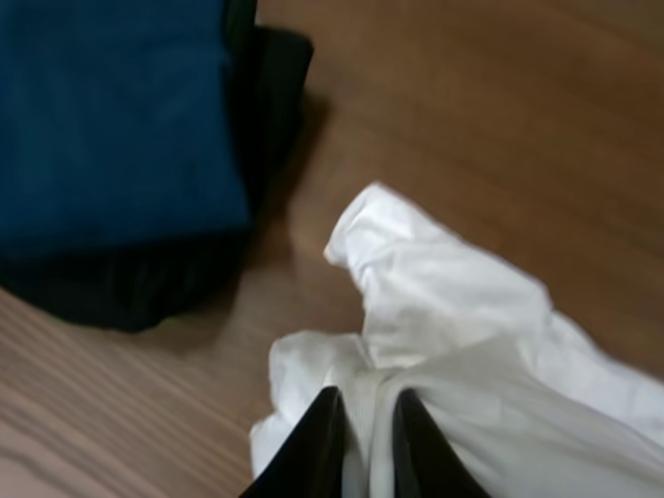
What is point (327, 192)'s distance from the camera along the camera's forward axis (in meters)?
0.401

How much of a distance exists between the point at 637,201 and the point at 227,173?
377mm

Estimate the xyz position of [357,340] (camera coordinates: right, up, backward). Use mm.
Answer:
(21, -73, -357)

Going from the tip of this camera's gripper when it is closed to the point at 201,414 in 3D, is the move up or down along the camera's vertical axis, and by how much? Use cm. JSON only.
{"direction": "down", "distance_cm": 9.0}

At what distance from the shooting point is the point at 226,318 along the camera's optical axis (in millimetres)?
367

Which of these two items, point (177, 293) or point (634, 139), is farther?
point (634, 139)

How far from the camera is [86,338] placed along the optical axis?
1.183 ft

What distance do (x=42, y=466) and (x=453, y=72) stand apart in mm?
479

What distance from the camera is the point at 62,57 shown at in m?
0.296

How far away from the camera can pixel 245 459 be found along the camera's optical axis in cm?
33.7

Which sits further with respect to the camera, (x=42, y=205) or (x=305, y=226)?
(x=305, y=226)

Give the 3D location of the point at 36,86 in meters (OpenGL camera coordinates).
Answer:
(-0.179, 0.099, -0.288)

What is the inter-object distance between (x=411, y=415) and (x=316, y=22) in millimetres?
458

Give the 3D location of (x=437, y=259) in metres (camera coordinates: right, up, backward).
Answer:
(0.087, -0.009, -0.365)

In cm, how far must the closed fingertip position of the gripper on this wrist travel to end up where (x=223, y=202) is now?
23.1

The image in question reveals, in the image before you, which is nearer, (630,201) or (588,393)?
(588,393)

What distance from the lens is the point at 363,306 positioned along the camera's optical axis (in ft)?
1.219

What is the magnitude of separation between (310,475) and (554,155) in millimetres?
437

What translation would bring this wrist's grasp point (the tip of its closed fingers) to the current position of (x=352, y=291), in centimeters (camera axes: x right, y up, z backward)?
(1.0, -0.1, -28.1)

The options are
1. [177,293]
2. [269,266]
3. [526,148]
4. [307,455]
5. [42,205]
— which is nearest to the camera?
[307,455]

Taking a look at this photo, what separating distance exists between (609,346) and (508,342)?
0.102 metres

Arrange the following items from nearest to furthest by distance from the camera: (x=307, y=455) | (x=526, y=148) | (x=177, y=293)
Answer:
(x=307, y=455), (x=177, y=293), (x=526, y=148)

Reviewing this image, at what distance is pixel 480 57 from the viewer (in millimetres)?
449

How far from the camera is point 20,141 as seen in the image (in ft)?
0.915

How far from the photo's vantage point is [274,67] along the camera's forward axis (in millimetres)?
366

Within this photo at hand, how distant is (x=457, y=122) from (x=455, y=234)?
0.115 metres

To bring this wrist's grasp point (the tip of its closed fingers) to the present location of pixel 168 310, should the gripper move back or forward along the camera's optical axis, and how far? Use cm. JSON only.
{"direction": "forward", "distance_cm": 21.6}
